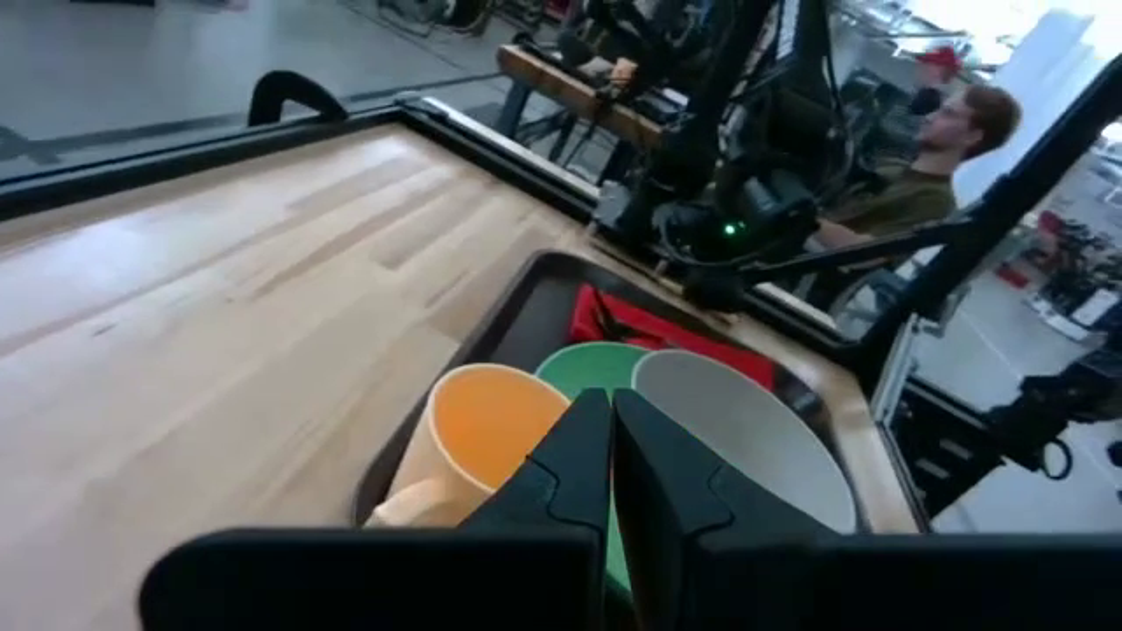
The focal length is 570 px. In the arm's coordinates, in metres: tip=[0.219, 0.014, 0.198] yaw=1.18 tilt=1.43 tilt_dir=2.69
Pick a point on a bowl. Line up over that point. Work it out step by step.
Bowl: at (745, 439)
Spot straight below the gripper: below the picture
Offset right in the picture ≈ 0.218 m
Offset up in the picture ≈ 0.266 m
Picture right, in the arm's axes = (cos(yaw), sin(yaw)) = (cos(1.18), sin(1.18)) = (0.381, 0.925)
Picture up, in the arm's axes = (-sin(yaw), cos(yaw)) = (-0.925, 0.381)
Move = offset right × picture right + offset up × picture up = 0.218 × (0.381, 0.925) + 0.266 × (-0.925, 0.381) = (-0.163, 0.303) m
Target = tip + move = (0.219, 0.014) + (-0.163, 0.303) = (0.056, 0.317) m
Distance to move = √((-0.163)² + 0.303²) = 0.344 m
Already lined up (within 0.02 m)? 0.344 ≥ 0.02, so no
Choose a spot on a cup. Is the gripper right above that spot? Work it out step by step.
Cup: at (482, 430)
Spot straight below the gripper: below the picture
Offset right in the picture ≈ 0.007 m
Offset up in the picture ≈ 0.164 m
Picture right, in the arm's axes = (cos(yaw), sin(yaw)) = (cos(1.18), sin(1.18)) = (0.381, 0.925)
Picture up, in the arm's axes = (-sin(yaw), cos(yaw)) = (-0.925, 0.381)
Move = offset right × picture right + offset up × picture up = 0.007 × (0.381, 0.925) + 0.164 × (-0.925, 0.381) = (-0.149, 0.069) m
Target = tip + move = (0.219, 0.014) + (-0.149, 0.069) = (0.070, 0.083) m
Distance to move = √((-0.149)² + 0.069²) = 0.164 m
Lined up (within 0.02 m)? 0.164 ≥ 0.02, so no
